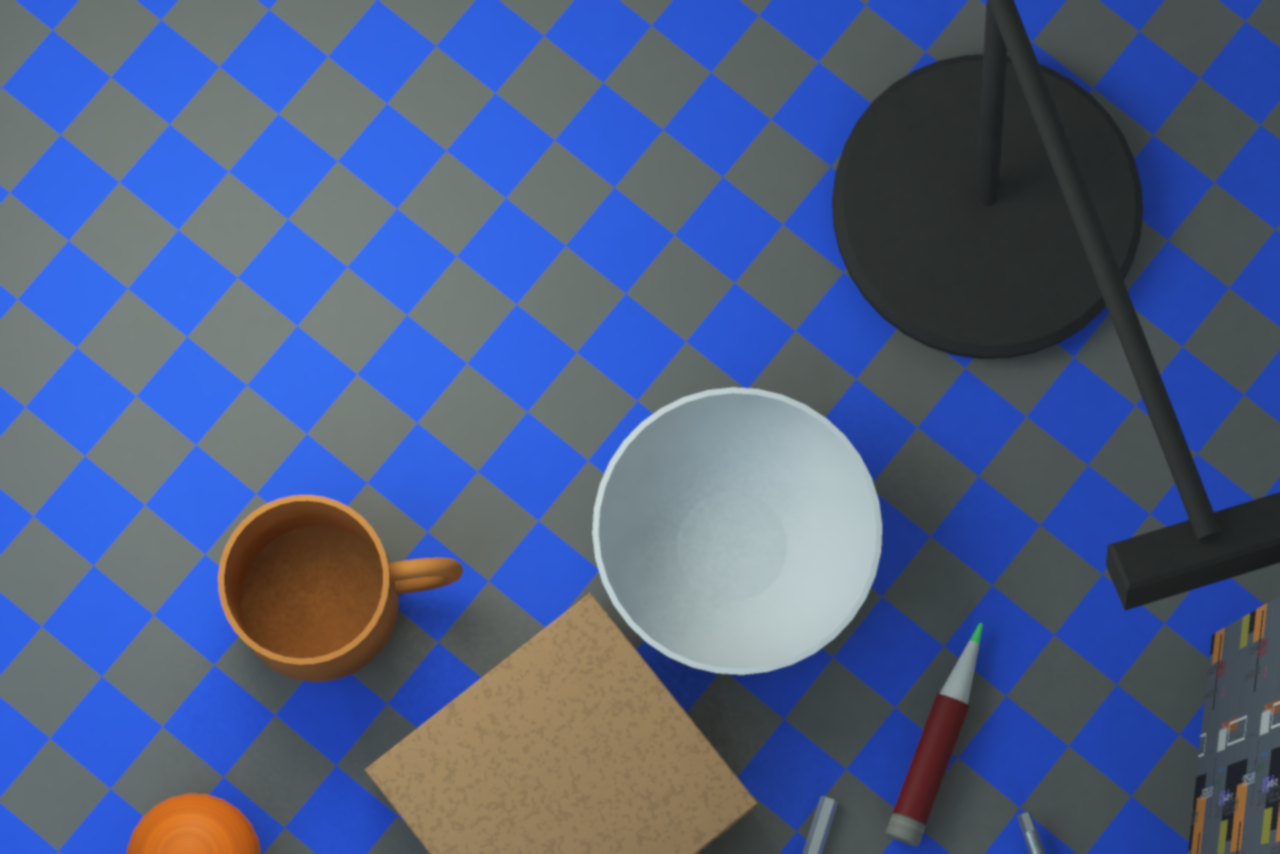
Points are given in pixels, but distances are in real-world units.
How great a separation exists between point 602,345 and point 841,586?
18.7 cm

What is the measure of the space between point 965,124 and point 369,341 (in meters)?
0.346

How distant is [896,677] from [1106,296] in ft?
0.965

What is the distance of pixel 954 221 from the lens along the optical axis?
5.764 ft

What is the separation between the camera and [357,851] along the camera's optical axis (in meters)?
1.709

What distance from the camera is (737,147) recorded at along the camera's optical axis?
1780 millimetres

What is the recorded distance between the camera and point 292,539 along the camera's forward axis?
5.686ft

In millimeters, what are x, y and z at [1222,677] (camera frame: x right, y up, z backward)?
(304, -131, -1689)

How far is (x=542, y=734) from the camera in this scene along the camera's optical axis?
1.656 metres

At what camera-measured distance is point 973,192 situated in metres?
1.760

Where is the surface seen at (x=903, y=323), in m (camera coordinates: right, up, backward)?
(0.142, 0.056, -1.749)

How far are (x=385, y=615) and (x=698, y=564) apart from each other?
0.179 m

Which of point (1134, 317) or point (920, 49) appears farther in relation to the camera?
point (920, 49)

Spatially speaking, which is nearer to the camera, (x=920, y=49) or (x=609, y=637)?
(x=609, y=637)

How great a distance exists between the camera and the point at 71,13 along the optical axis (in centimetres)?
178.6

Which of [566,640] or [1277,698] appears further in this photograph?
[566,640]

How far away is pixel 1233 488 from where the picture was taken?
175.2cm
